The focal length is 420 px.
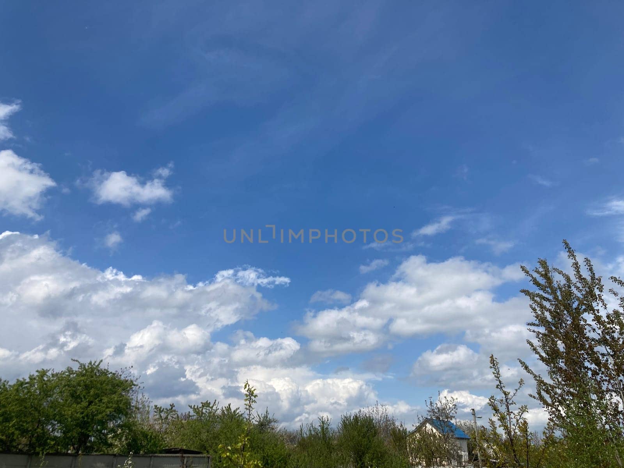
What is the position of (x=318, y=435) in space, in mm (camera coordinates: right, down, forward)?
(498, 15559, 32562)

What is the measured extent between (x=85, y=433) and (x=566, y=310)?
91.9 feet

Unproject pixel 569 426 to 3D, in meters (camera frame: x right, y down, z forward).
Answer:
(7.53, 5.62, 12.28)

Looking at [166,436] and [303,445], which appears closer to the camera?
[303,445]

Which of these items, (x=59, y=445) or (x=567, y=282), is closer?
(x=567, y=282)

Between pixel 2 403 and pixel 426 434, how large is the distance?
2946 centimetres

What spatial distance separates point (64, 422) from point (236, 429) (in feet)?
35.5

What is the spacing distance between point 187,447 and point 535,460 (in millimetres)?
26432

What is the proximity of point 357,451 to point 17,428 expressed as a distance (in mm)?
21465

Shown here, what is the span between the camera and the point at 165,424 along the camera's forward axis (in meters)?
48.2

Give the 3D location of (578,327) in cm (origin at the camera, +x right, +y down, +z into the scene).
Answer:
(1026, 358, 1617)

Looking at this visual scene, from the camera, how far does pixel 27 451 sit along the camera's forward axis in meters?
23.5

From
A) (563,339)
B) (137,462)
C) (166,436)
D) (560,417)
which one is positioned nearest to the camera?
(560,417)

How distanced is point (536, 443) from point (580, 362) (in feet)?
27.5

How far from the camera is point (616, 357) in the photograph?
48.6 ft

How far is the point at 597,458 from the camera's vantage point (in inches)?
451

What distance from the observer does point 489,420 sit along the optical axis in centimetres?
1059

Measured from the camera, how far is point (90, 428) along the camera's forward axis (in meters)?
26.6

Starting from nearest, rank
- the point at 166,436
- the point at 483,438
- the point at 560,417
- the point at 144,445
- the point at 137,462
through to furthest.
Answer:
the point at 483,438 → the point at 560,417 → the point at 137,462 → the point at 144,445 → the point at 166,436

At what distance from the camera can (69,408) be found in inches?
1029

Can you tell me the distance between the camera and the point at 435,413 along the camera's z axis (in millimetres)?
34938

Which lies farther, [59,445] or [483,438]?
[59,445]

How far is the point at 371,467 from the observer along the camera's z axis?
95.3ft
